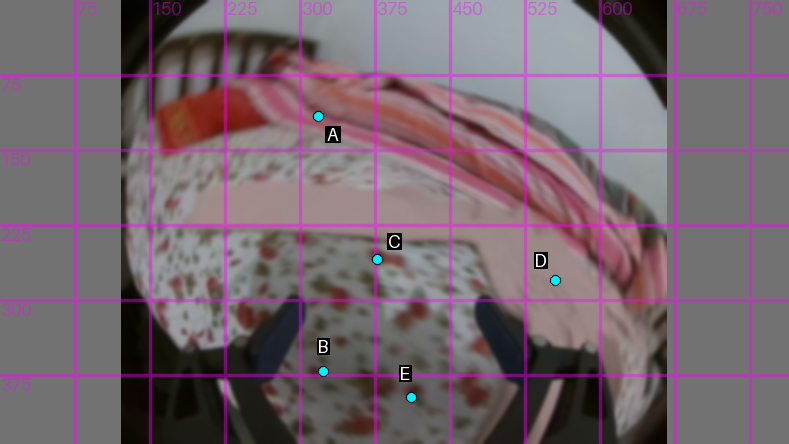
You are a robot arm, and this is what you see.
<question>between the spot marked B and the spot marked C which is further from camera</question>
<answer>The spot marked C</answer>
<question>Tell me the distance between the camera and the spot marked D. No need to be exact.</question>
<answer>11 inches</answer>
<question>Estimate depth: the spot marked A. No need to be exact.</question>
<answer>20 inches</answer>
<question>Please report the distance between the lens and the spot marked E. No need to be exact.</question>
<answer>5 inches</answer>
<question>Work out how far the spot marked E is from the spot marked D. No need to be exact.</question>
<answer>12 inches</answer>
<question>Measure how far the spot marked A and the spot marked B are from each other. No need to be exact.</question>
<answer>24 inches</answer>
